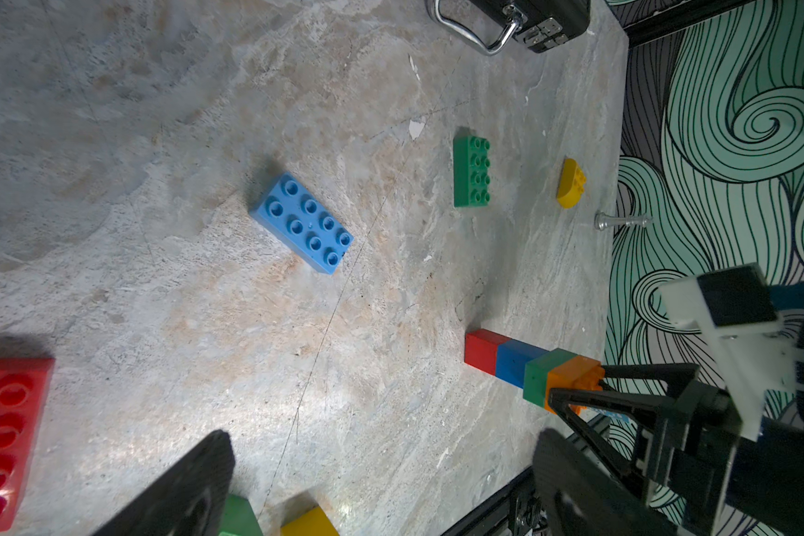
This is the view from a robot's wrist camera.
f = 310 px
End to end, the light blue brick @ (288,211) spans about 0.064 m.
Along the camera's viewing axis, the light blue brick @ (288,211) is 0.196 m out.
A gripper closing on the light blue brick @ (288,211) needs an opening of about 0.034 m.
